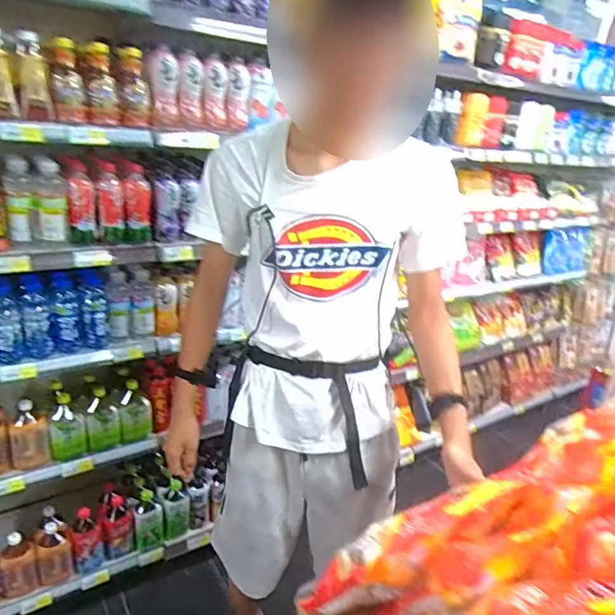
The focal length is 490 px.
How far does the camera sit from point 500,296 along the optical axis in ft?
9.02

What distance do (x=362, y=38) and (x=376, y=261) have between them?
0.39 m

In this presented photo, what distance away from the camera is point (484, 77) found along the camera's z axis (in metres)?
1.92

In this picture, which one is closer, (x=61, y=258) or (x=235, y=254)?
(x=235, y=254)

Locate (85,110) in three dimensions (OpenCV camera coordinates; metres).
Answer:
(-0.558, -0.496, 1.245)

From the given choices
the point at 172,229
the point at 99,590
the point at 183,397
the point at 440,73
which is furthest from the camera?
the point at 440,73

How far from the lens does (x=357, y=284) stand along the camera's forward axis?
97.0 centimetres

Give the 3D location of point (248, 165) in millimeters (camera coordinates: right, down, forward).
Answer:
(-114, -277, 963)

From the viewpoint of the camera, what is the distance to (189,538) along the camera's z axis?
5.946 feet

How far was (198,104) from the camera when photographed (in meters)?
1.38

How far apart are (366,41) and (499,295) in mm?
2158

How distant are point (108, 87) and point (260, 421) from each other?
3.034ft

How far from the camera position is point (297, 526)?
1153mm

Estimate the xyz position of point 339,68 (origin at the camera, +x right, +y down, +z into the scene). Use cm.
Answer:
(5.8, -43.2, 89.4)

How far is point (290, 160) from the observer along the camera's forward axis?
937mm

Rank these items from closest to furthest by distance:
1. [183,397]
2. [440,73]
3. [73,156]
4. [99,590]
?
[183,397]
[73,156]
[99,590]
[440,73]

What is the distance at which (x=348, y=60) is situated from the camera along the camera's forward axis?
2.873 feet

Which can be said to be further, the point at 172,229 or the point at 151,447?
the point at 151,447

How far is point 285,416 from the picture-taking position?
3.410 ft

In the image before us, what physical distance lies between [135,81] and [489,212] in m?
1.64

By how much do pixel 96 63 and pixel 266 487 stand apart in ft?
3.67

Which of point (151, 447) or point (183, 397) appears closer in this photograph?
point (183, 397)

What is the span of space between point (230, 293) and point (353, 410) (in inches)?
28.56
